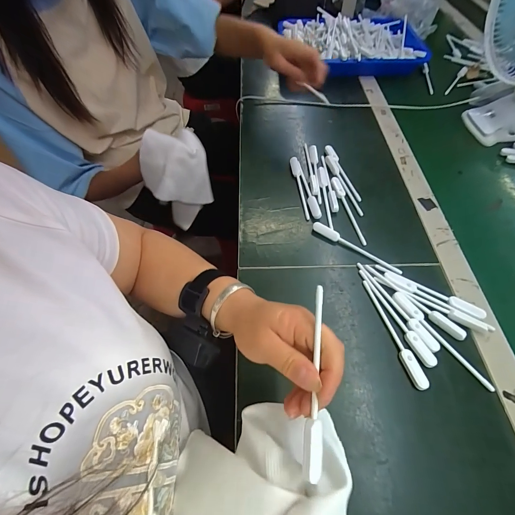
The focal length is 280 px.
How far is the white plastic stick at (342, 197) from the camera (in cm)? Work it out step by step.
Endpoints: (332, 177), (366, 243)
Real size ≈ 12.3 cm
Apparent size = √((366 - 332)² + (243 - 177)²) = 74 px
Distance = focal length × real size / apparent size = 280 × 12.3 / 74 = 46.5 cm
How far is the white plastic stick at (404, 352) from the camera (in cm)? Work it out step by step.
Endpoints: (365, 280), (424, 390)
Real size ≈ 15.6 cm
Apparent size = √((424 - 365)² + (390 - 280)²) = 125 px
Distance = focal length × real size / apparent size = 280 × 15.6 / 125 = 34.9 cm
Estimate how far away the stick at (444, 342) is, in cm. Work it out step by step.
Endpoints: (394, 294), (494, 389)
Real size ≈ 16.9 cm
Apparent size = √((494 - 394)² + (389 - 294)²) = 138 px
Distance = focal length × real size / apparent size = 280 × 16.9 / 138 = 34.3 cm
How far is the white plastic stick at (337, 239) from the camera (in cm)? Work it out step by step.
Endpoints: (312, 223), (401, 274)
Real size ≈ 15.1 cm
Apparent size = √((401 - 312)² + (274 - 223)²) = 103 px
Distance = focal length × real size / apparent size = 280 × 15.1 / 103 = 41.0 cm
